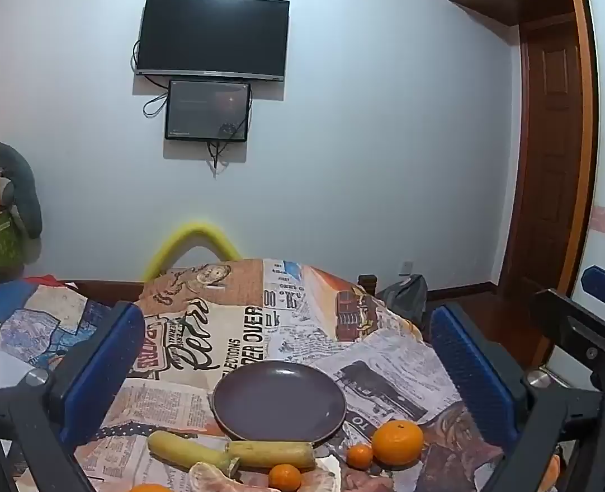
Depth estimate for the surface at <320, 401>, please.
49.3 cm.
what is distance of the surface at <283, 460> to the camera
34.3 cm.
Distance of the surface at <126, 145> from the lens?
146.6 cm.
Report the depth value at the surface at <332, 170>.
179.3 cm.
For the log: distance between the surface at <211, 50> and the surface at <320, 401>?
151.9 cm.
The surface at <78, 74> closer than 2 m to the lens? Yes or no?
Yes.
